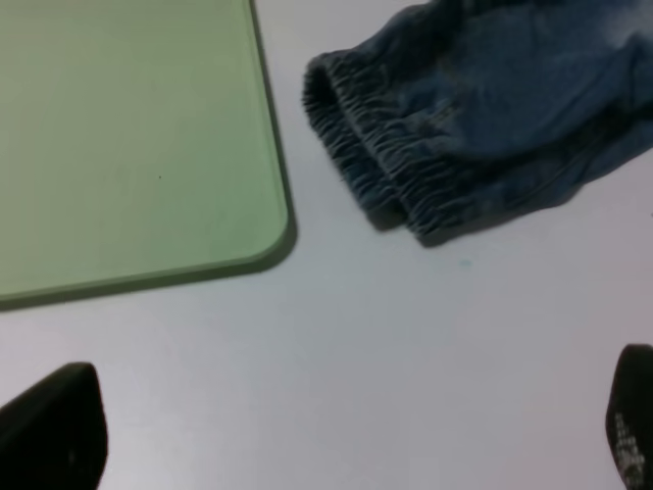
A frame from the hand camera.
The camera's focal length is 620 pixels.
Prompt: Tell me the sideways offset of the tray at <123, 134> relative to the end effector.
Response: Probably 4.5 inches left.

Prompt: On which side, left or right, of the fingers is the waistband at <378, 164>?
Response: Right for the waistband at <378, 164>.

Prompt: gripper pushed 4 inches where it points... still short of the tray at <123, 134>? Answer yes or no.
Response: Yes

